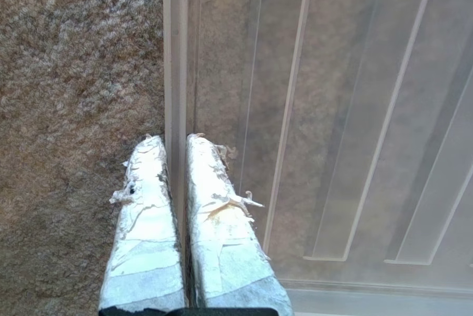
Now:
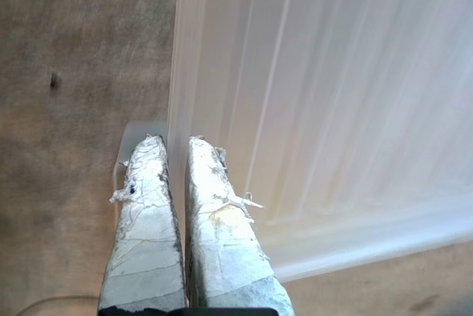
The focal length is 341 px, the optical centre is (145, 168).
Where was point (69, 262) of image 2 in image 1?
out of view
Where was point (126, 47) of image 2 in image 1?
hidden
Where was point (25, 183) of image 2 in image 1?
out of view
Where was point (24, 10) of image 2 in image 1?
[58, 266]
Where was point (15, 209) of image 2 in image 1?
out of view
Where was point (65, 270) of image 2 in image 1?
out of view
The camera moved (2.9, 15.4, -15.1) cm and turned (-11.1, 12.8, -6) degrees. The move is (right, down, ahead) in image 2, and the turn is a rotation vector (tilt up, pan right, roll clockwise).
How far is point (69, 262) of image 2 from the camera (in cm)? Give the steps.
Same point in image 1: out of view, so can't triangulate
Estimated depth ≈ 55.7 cm
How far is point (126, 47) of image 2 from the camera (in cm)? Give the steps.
Same point in image 1: hidden, so can't triangulate
Estimated depth ≈ 33.4 cm
